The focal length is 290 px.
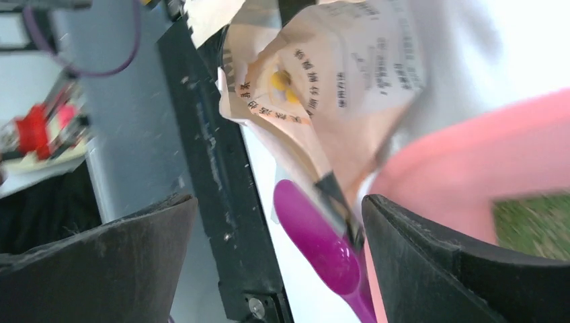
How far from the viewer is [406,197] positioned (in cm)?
16.7

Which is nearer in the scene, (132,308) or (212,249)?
(132,308)

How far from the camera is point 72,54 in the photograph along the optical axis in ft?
2.38

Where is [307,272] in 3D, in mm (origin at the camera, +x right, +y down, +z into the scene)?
(30, 135, 349)

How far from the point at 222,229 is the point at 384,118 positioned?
0.33 meters

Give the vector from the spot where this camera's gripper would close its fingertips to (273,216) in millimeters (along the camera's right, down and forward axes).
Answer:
(-10, 53, 218)

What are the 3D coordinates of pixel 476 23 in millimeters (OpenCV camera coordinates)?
(142, -100, 210)

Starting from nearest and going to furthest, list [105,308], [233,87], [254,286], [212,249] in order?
[105,308]
[233,87]
[254,286]
[212,249]

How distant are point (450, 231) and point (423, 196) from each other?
0.07 metres

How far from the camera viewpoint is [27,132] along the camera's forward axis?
860 mm

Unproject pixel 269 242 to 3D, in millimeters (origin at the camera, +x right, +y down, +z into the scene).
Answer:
(-18, 109, 384)

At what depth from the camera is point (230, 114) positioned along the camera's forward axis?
0.12m

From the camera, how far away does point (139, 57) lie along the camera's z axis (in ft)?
1.70

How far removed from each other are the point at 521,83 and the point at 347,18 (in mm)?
141

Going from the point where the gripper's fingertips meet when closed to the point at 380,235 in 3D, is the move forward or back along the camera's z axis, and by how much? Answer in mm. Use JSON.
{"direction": "back", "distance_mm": 25}

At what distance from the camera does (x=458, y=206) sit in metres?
0.15

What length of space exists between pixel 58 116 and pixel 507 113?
999 mm

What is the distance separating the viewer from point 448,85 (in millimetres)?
227

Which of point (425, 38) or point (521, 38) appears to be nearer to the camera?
point (521, 38)

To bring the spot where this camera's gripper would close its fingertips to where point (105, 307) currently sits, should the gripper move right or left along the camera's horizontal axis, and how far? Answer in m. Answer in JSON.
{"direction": "left", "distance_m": 0.044}

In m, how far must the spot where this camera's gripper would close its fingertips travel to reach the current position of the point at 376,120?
0.07

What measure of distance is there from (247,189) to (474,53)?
28.7cm

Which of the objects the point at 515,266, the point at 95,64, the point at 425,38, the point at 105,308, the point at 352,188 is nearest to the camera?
the point at 515,266

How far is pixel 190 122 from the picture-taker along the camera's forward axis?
17.62 inches

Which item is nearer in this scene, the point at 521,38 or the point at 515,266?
the point at 515,266

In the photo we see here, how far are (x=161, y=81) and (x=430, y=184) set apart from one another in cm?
45.3

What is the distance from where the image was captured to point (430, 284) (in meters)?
0.08
